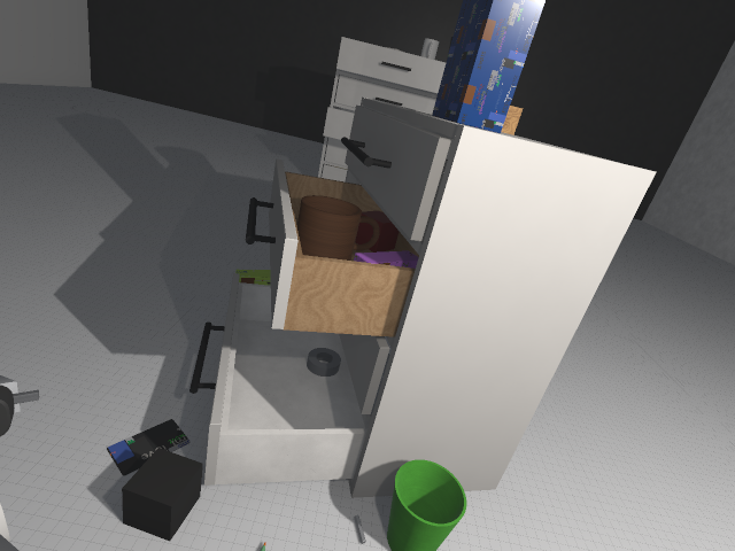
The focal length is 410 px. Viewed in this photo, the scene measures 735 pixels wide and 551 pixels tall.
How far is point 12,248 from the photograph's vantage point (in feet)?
2.982

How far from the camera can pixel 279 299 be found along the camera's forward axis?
1.326 feet

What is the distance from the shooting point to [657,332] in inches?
51.97

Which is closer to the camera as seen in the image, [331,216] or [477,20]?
[477,20]

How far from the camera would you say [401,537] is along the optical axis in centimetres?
46.3

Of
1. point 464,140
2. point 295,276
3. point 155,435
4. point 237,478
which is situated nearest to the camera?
point 464,140

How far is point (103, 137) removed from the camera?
6.709 feet

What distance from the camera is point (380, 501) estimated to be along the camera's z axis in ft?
1.785

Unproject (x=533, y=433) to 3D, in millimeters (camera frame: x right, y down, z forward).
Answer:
(301, 287, 736)

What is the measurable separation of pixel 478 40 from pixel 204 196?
53.14 inches

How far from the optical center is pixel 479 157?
1.199 ft

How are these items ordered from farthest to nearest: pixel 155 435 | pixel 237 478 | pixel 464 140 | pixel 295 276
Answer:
1. pixel 155 435
2. pixel 237 478
3. pixel 295 276
4. pixel 464 140

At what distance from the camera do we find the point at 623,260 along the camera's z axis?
2.144m

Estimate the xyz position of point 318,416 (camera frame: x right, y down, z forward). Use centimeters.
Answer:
(-7.7, 22.1, 63.7)

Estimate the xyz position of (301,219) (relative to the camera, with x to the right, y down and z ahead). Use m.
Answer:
(-0.094, -0.079, 0.579)

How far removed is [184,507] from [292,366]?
301 mm

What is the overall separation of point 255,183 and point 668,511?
179.2 cm

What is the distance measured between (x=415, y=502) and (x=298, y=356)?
0.338m

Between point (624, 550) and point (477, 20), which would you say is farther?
point (624, 550)

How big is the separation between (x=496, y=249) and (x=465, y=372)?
0.518 feet

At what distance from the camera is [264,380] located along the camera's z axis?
683mm

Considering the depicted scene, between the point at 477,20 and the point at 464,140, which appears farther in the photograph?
the point at 477,20

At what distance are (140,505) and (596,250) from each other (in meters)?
0.561
